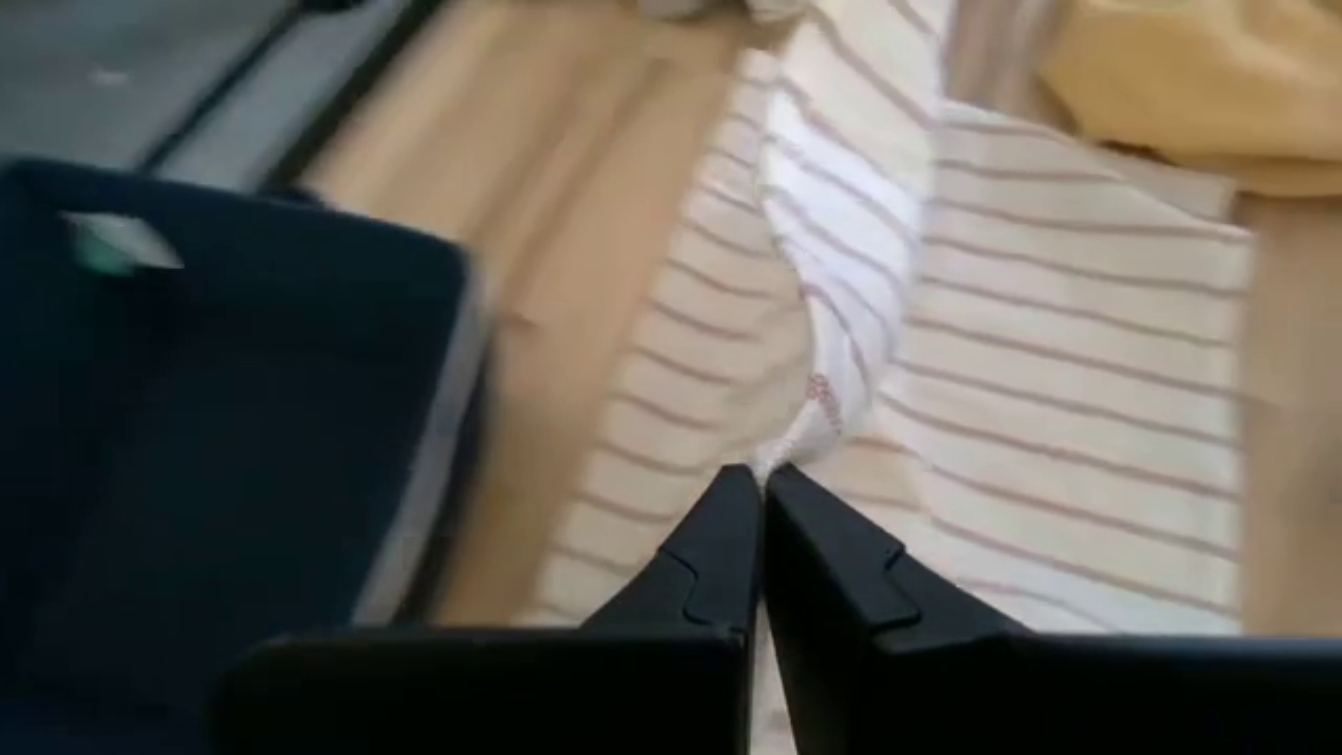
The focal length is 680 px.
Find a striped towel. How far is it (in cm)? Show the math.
Pixel: (938, 326)
Endpoints: (647, 310), (1238, 319)
Size in pixels = sqrt((1238 - 647)**2 + (319 - 310)**2) = 591 px
True size ~ 37.2 cm
Distance = focal length * true size / size in pixels = 680 * 37.2 / 591 = 42.8 cm
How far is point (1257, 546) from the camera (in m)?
0.366
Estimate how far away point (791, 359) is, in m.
0.424
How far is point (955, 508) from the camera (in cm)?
38.4
